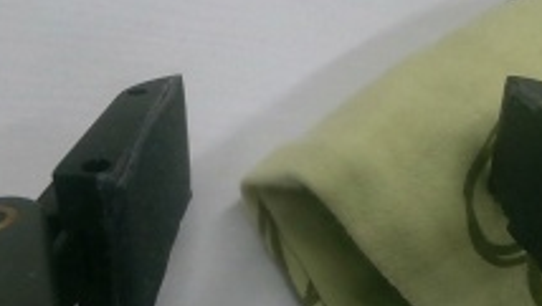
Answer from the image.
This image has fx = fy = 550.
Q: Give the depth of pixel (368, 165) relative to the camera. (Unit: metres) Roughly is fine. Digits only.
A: 0.10
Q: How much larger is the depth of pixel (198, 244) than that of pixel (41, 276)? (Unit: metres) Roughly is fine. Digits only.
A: 0.05
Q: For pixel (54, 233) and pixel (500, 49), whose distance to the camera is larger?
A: pixel (500, 49)
